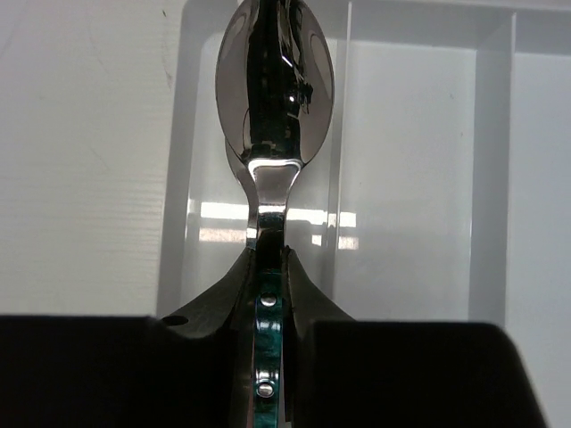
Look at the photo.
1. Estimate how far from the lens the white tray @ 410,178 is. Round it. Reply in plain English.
The z-distance from the camera to the white tray @ 410,178 is 19 centimeters.
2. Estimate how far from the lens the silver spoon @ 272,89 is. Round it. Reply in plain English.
The z-distance from the camera to the silver spoon @ 272,89 is 13 centimeters.
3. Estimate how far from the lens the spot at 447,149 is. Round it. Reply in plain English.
The z-distance from the camera to the spot at 447,149 is 19 centimeters.
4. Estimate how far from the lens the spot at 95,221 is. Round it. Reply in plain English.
The z-distance from the camera to the spot at 95,221 is 19 centimeters.
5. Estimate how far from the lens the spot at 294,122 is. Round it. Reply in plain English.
The z-distance from the camera to the spot at 294,122 is 13 centimeters.
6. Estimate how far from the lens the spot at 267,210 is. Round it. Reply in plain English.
The z-distance from the camera to the spot at 267,210 is 14 centimeters.
